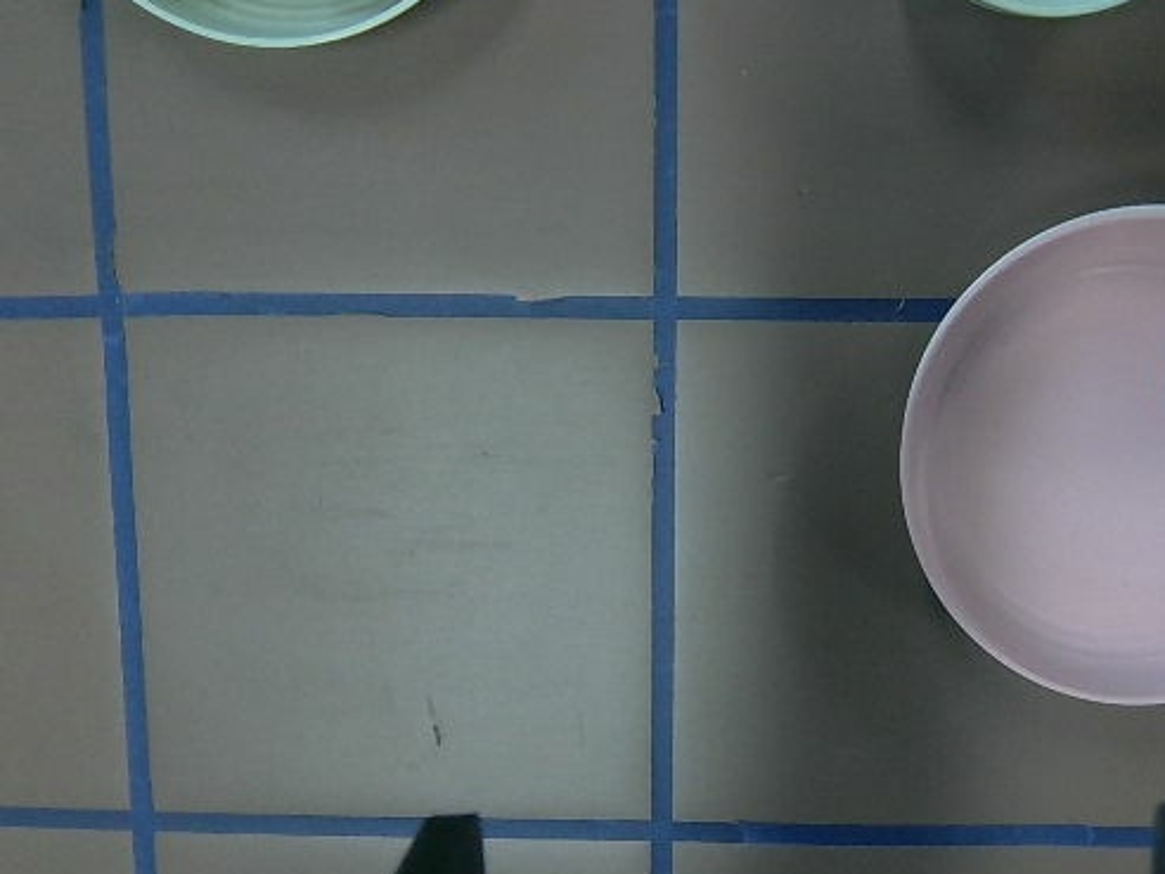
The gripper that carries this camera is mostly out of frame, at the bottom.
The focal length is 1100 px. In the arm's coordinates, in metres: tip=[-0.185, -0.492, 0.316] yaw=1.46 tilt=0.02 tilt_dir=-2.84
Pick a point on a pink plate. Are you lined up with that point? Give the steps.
Pink plate: pixel (1069, 548)
Where the gripper would land: (767, 502)
Gap right in the image ≈ 0.131 m
Gap up in the image ≈ -0.022 m
Image right, in the arm's axes = (cos(yaw), sin(yaw)) = (cos(1.46), sin(1.46)) = (0.111, 0.994)
Image up, in the arm's axes = (-sin(yaw), cos(yaw)) = (-0.994, 0.111)
Move = gap right × image right + gap up × image up = 0.131 × (0.111, 0.994) + (-0.022) × (-0.994, 0.111) = (0.036, 0.128) m
Target = tip + move = (-0.185, -0.492) + (0.036, 0.128) = (-0.149, -0.364) m
Length of the move = √(0.036² + 0.128²) = 0.133 m
Lined up (within 0.02 m)? 0.133 ≥ 0.02, so no
